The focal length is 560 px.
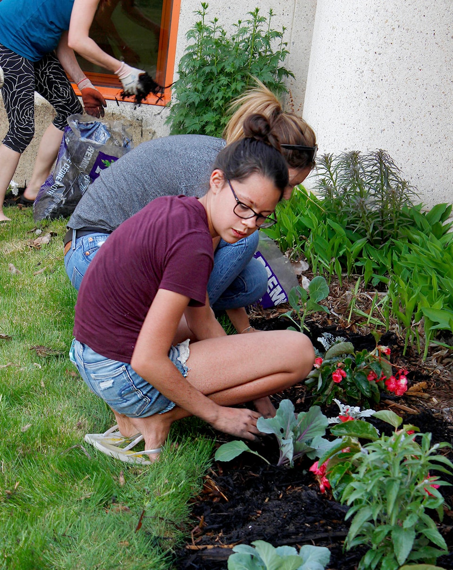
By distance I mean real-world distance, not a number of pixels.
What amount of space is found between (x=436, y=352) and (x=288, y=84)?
355 centimetres

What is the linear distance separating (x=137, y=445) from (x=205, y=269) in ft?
2.59

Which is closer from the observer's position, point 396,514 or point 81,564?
point 396,514

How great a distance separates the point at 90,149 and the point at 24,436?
247 cm

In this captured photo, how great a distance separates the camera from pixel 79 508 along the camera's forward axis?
5.52 ft

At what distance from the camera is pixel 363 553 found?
1.54 m

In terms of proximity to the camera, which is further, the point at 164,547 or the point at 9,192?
the point at 9,192

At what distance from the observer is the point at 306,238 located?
11.8 ft

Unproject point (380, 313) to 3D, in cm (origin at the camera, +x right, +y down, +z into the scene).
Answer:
(83, 15, 302)

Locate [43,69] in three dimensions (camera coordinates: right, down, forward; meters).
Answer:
(-1.36, -1.60, 4.12)

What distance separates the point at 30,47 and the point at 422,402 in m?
3.44

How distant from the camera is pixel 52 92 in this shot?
166 inches

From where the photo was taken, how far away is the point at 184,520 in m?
1.71

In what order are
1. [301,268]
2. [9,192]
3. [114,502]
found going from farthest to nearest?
1. [9,192]
2. [301,268]
3. [114,502]

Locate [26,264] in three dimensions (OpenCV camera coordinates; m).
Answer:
(-1.30, -0.13, 3.62)

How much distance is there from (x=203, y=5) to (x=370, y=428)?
434 centimetres

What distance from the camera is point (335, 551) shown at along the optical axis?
1.55m

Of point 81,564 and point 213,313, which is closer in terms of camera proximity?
point 81,564

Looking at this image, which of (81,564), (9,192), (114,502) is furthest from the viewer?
(9,192)

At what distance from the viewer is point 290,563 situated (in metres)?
1.30

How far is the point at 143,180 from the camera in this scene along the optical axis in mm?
2439

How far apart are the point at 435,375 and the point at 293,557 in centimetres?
152

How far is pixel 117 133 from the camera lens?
14.0 feet
